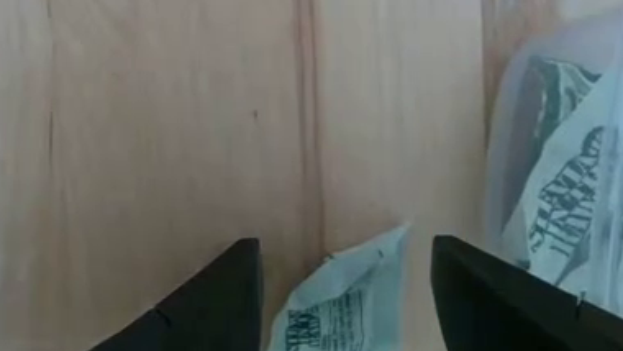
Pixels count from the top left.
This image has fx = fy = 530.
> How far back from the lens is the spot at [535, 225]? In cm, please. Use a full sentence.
From the lens, the spot at [535, 225] is about 12.5 centimeters away.
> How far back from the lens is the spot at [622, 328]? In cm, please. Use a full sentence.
From the lens, the spot at [622, 328] is about 6.8 centimeters away.
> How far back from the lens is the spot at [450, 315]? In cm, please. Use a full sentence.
From the lens, the spot at [450, 315] is about 9.7 centimeters away.
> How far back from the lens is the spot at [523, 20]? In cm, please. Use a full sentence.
From the lens, the spot at [523, 20] is about 13.1 centimeters away.
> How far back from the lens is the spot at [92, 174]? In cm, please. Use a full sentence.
From the lens, the spot at [92, 174] is about 9.7 centimeters away.
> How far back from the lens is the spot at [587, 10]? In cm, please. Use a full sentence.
From the lens, the spot at [587, 10] is about 13.8 centimeters away.
